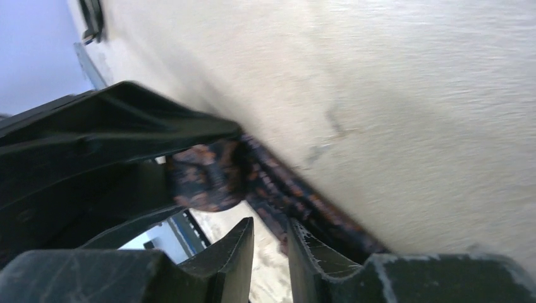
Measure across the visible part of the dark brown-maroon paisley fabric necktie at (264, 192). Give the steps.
Real size ≈ 11.4 cm
Endpoints: (178, 153), (386, 249)
Apparent size = √((386 - 178)² + (249 - 153)²) = 229 px
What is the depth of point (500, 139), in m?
0.069
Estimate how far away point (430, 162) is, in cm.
8.5
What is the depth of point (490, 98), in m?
0.067
